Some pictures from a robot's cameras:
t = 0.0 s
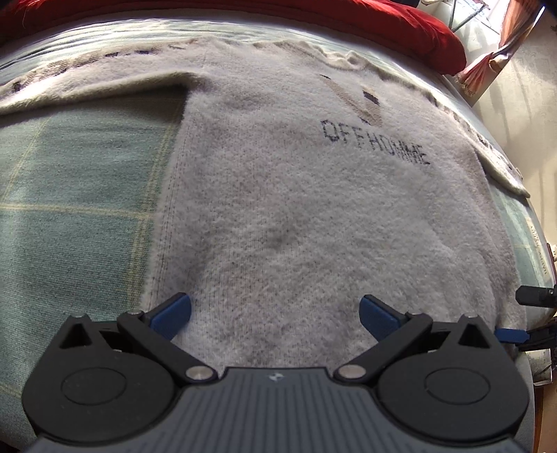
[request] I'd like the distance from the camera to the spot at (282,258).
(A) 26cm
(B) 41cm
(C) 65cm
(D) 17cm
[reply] (D) 17cm
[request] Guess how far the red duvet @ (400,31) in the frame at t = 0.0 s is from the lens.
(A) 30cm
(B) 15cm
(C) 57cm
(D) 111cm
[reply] (C) 57cm
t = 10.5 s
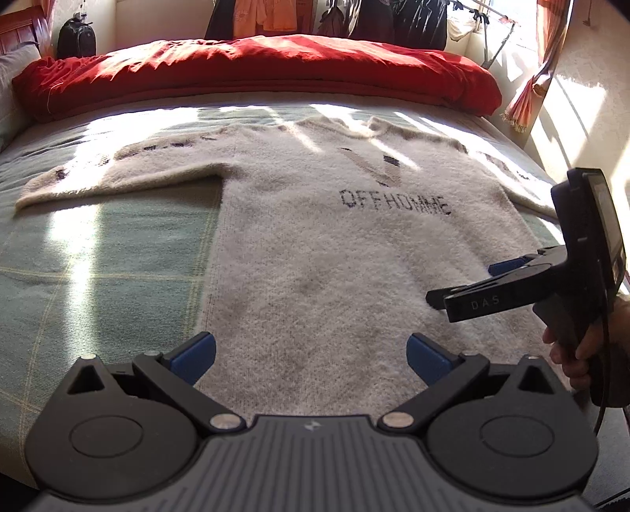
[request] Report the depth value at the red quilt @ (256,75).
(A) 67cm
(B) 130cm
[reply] (A) 67cm
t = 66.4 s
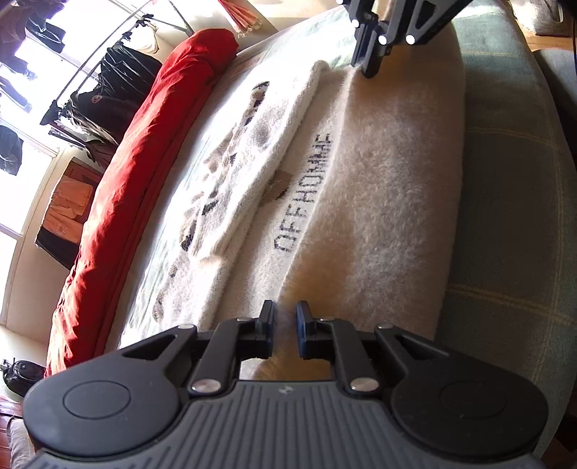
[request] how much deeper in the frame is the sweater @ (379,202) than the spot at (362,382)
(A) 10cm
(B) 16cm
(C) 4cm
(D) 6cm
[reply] (A) 10cm
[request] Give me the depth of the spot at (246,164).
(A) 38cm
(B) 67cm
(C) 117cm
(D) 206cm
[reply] (A) 38cm
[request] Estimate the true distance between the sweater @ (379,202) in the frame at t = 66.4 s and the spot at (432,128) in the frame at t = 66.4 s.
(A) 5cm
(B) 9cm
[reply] (B) 9cm
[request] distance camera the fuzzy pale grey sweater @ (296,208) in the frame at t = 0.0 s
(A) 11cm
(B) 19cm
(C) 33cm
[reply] (B) 19cm
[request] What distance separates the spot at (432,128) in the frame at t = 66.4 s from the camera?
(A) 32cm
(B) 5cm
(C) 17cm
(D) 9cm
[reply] (C) 17cm
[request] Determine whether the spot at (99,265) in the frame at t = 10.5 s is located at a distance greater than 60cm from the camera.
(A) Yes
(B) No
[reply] (B) No
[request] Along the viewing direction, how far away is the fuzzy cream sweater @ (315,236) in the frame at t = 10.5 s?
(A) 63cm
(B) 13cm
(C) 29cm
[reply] (C) 29cm
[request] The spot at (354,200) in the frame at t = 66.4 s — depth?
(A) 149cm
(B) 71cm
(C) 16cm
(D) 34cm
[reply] (C) 16cm
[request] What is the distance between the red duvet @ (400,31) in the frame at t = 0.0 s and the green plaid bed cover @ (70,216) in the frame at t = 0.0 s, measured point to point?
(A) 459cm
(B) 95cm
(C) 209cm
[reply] (B) 95cm
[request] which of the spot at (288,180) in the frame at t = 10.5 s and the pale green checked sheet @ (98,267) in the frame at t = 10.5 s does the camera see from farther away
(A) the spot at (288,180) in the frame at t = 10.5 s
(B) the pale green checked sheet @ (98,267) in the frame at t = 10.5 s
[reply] (A) the spot at (288,180) in the frame at t = 10.5 s
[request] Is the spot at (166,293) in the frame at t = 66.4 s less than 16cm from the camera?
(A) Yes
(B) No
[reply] (B) No
